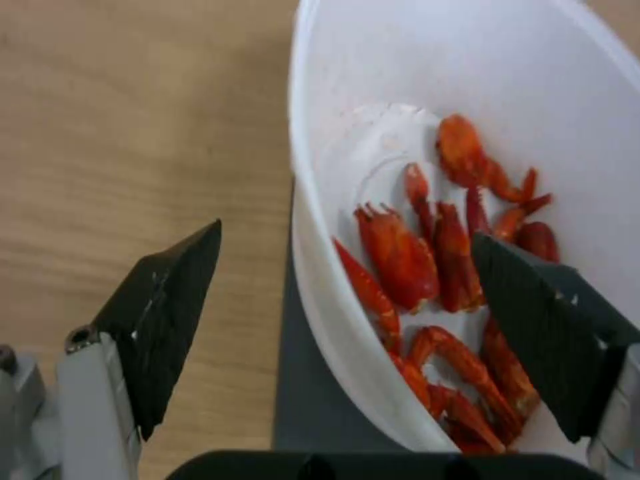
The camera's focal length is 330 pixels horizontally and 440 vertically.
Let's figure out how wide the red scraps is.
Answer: 3.3 centimetres
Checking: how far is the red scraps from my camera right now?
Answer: 18.7 centimetres
